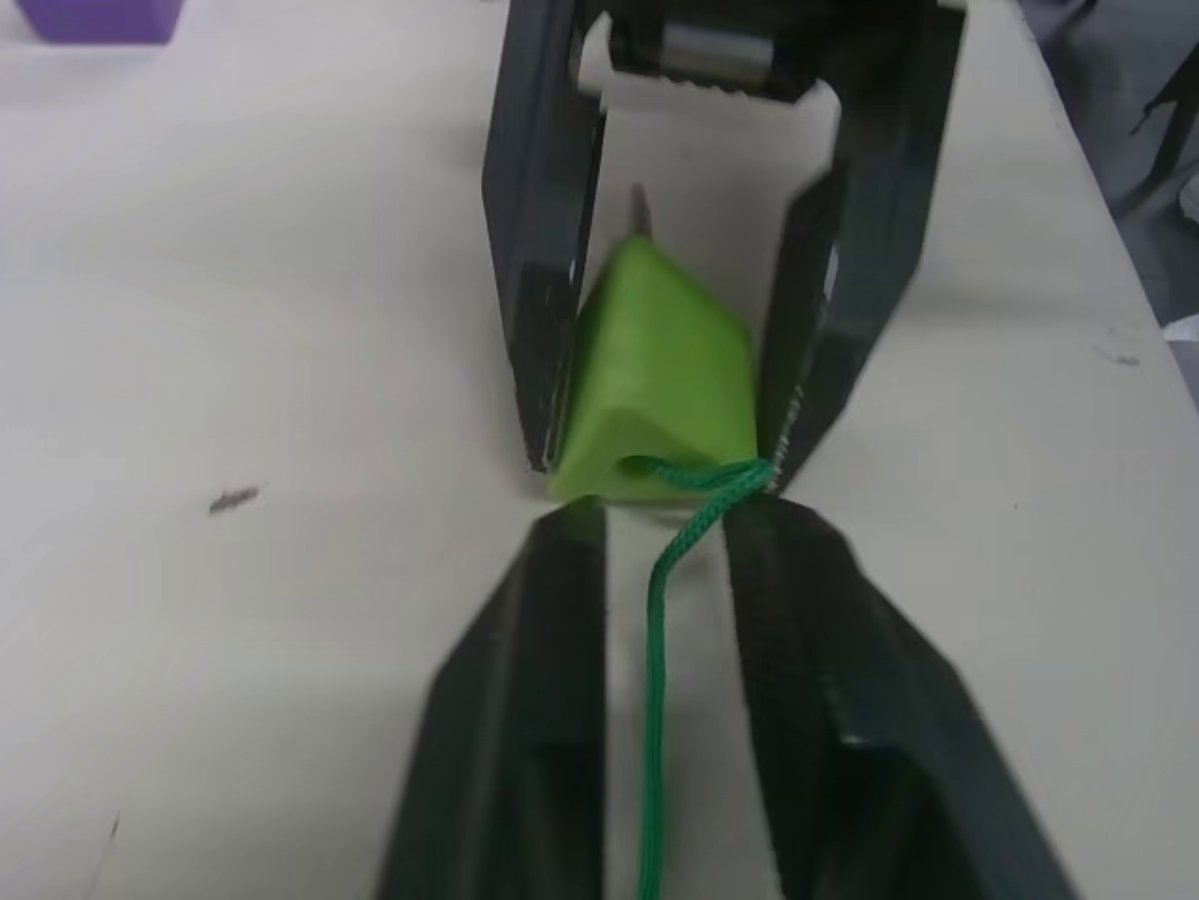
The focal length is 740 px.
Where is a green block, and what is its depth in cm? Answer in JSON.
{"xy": [664, 357], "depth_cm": 10.1}
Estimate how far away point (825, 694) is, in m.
0.063
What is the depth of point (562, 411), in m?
0.104
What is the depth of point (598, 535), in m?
0.083
